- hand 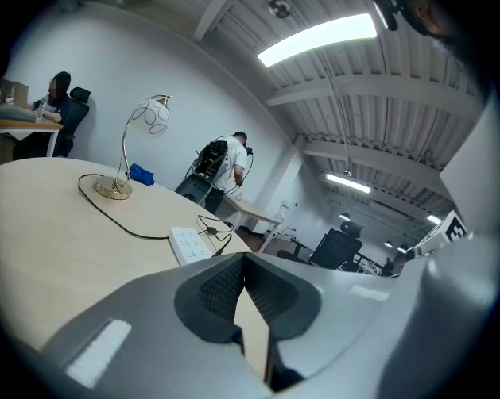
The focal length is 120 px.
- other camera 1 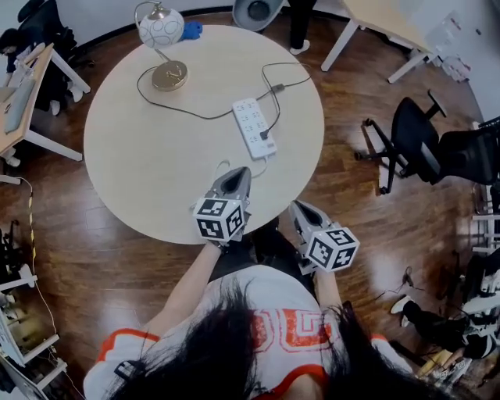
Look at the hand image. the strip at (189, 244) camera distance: 28.3 centimeters
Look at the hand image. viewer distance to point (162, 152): 127.9 centimeters
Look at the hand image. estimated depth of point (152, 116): 23.1 centimeters
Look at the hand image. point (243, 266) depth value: 10.2 centimeters
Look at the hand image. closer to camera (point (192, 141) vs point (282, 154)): point (192, 141)
